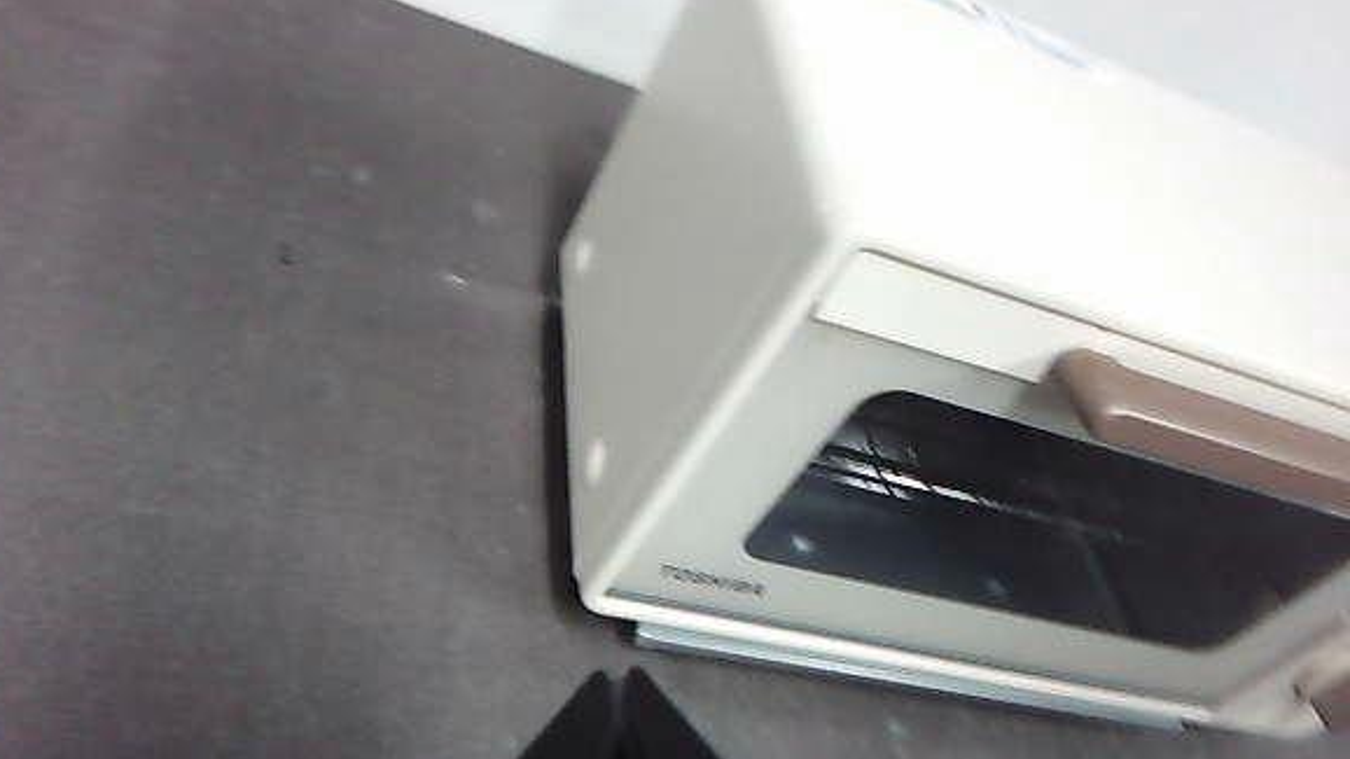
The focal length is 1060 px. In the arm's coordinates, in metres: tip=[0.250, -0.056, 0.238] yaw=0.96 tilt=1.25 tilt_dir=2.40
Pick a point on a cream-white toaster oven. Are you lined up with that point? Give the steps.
Cream-white toaster oven: pixel (958, 330)
Spot straight below the gripper: below the picture
Error right in the picture ≈ 0.106 m
Error up in the picture ≈ 0.164 m
Picture right, in the arm's axes = (cos(yaw), sin(yaw)) = (cos(0.96), sin(0.96)) = (0.574, 0.819)
Picture up, in the arm's axes = (-sin(yaw), cos(yaw)) = (-0.819, 0.574)
Move = error right * picture right + error up * picture up = 0.106 * (0.574, 0.819) + 0.164 * (-0.819, 0.574) = (-0.073, 0.181) m
Target = tip + move = (0.250, -0.056) + (-0.073, 0.181) = (0.177, 0.125) m
Distance to move = sqrt((-0.073)^2 + 0.181^2) = 0.195 m
Lined up (within 0.02 m)? 0.195 >= 0.02, so no
